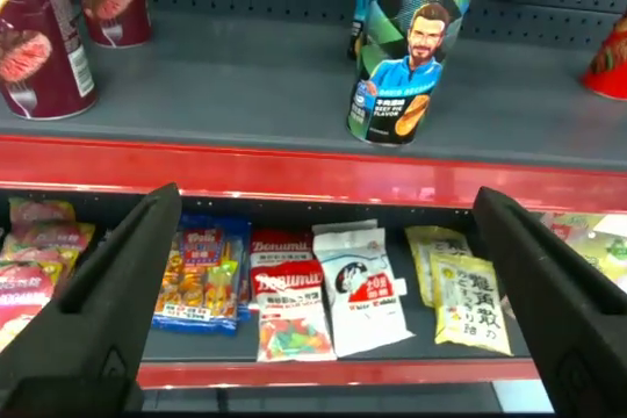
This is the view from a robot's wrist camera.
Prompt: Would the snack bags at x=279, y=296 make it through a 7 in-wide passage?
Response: yes

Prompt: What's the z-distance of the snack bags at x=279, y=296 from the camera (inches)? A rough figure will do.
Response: Maybe 25 in.

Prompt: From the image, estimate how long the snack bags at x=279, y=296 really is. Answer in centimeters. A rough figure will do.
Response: 16 cm end to end.

